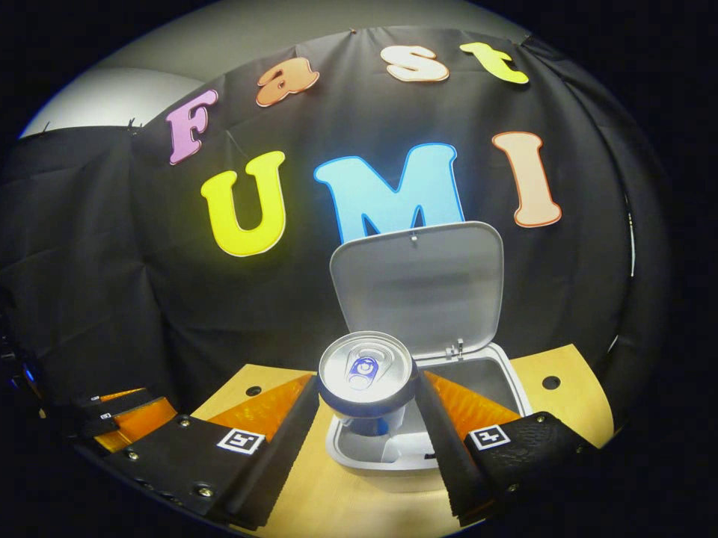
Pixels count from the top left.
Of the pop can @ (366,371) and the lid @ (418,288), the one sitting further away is the lid.
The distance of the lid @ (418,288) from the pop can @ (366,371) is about 16.2 centimetres.
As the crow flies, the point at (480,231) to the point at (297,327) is 58.3 centimetres.
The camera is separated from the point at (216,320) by 72.2 centimetres.
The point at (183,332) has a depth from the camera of 73.5 centimetres.
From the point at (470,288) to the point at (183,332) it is 98.9 centimetres.
